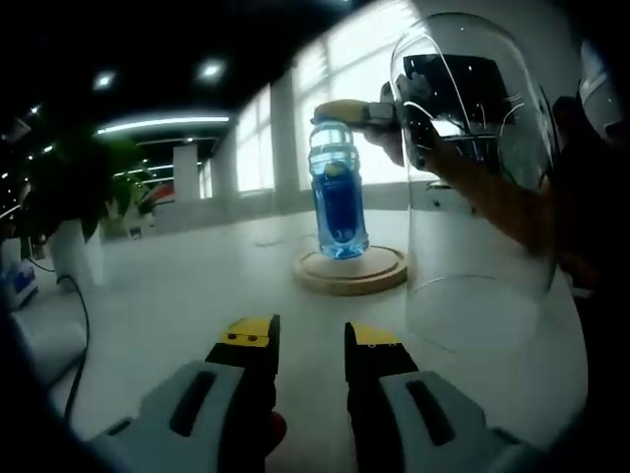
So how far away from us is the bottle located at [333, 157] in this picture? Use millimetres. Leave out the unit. 247
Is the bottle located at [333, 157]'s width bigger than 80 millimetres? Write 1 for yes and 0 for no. 0
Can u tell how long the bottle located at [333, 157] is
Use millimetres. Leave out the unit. 181
